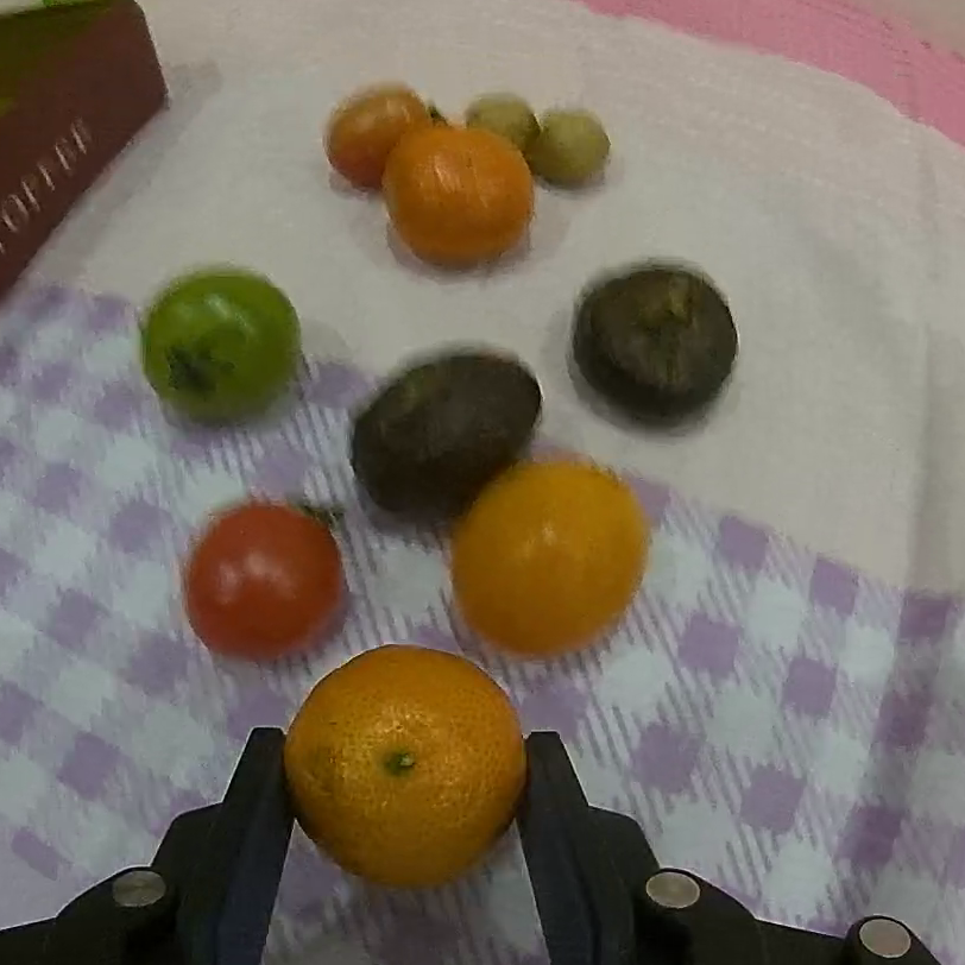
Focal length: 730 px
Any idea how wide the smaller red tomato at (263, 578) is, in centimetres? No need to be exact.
Around 3 centimetres

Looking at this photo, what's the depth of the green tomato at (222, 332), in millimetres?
Around 152 millimetres

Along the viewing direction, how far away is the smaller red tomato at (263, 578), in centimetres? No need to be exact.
Around 14 centimetres

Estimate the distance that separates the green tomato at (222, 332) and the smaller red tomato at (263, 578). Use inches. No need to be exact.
Around 2 inches

